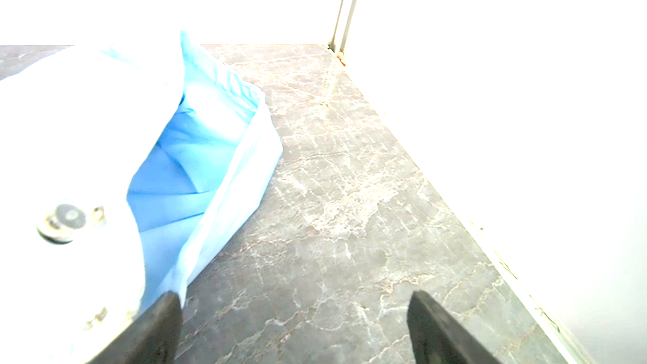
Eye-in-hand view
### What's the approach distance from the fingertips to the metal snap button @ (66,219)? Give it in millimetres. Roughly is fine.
21

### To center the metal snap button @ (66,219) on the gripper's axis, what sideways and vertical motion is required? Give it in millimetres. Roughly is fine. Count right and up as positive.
-86, 20

